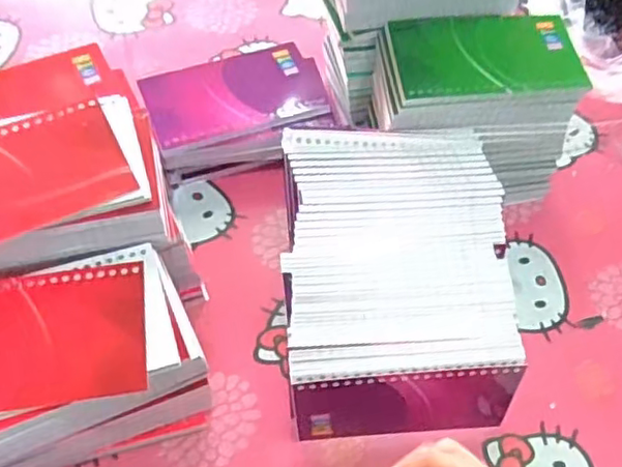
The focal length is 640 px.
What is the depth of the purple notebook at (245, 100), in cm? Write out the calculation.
Endpoints: (149, 118), (319, 74)
Actual size ≈ 13.8 cm
Apparent size = sqrt((319 - 149)^2 + (118 - 74)^2) = 176 px
Distance = focal length * actual size / apparent size = 640 * 13.8 / 176 = 50.2 cm
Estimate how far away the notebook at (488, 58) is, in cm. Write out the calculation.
Endpoints: (394, 62), (577, 53)
Actual size ≈ 12.9 cm
Apparent size = sqrt((577 - 394)^2 + (62 - 53)^2) = 183 px
Distance = focal length * actual size / apparent size = 640 * 12.9 / 183 = 45.1 cm
